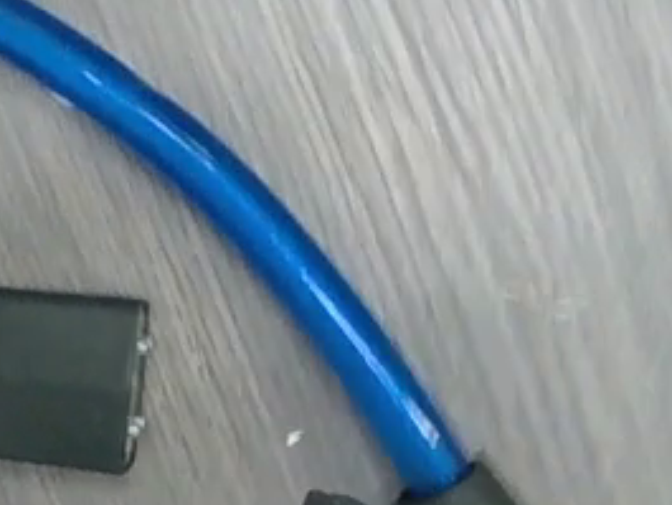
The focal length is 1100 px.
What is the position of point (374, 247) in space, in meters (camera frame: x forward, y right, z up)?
(0.222, 0.006, 0.001)

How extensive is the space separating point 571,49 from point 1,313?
115 mm

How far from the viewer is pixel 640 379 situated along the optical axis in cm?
22.7

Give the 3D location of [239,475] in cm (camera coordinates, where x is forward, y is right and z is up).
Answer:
(22.2, -1.9, -4.5)

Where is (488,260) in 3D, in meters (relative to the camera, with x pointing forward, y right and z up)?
(0.223, 0.027, -0.002)

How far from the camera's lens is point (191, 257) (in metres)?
0.219

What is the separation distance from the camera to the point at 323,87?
0.720 feet

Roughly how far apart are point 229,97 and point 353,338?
0.171 ft

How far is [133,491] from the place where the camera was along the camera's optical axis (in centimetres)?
22.0

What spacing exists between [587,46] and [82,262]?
101 mm

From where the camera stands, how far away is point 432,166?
0.222 metres

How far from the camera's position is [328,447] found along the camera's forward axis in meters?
0.223

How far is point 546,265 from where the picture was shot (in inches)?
8.83

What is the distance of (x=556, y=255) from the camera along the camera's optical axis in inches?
8.83

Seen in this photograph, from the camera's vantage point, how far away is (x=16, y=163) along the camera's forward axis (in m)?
0.215

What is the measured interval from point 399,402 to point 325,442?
2.1cm

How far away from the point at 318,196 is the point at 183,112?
0.101ft

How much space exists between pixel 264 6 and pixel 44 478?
0.339ft
